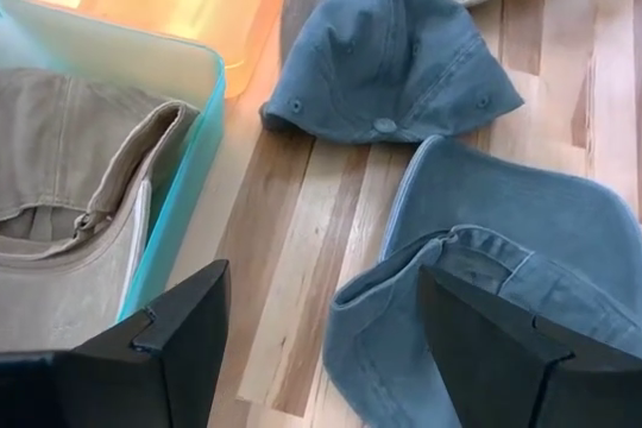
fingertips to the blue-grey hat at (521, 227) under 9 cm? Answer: No
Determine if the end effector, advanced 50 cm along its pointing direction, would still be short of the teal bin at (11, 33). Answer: No
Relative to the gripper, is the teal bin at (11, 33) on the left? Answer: Yes
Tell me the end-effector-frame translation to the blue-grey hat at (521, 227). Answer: Right by 14.6 cm / down by 4.6 cm / forward by 16.1 cm
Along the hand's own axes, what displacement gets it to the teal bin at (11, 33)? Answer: Left by 22.4 cm / up by 8.6 cm / forward by 20.9 cm
